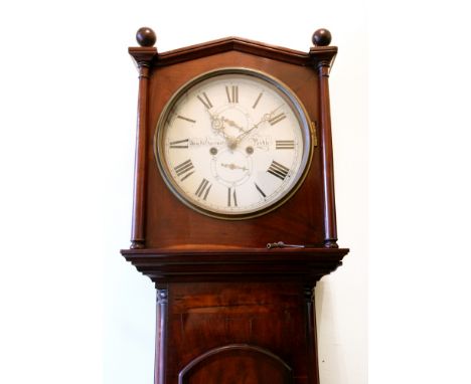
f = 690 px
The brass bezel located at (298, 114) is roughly 0.3 meters across.
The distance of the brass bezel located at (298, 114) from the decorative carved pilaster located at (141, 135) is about 0.4 meters.
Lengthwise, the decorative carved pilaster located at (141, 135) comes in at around 0.5 meters.
